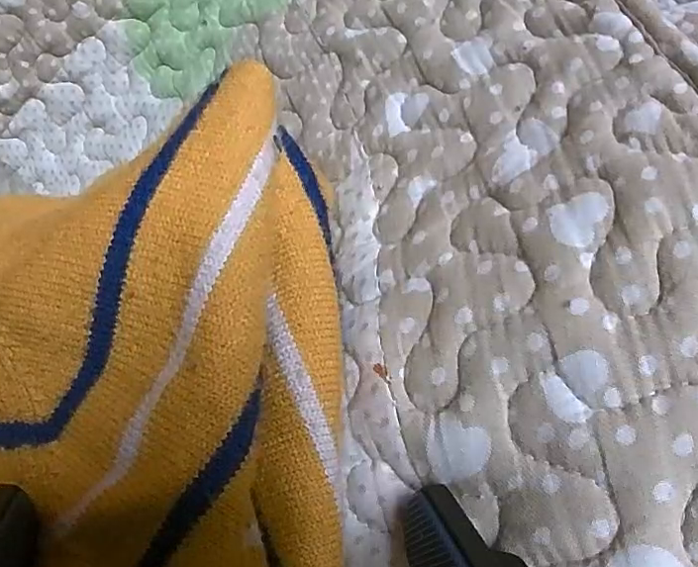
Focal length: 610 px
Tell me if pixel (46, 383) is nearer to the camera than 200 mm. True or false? True
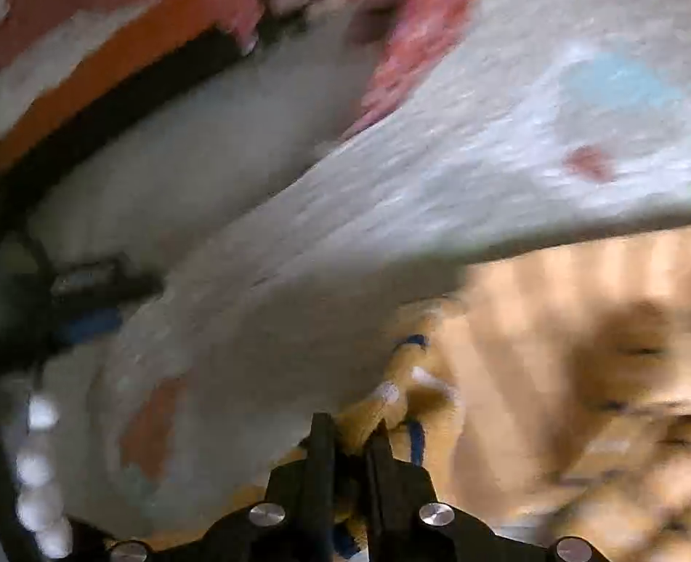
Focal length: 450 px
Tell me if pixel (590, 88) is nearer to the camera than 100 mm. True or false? False
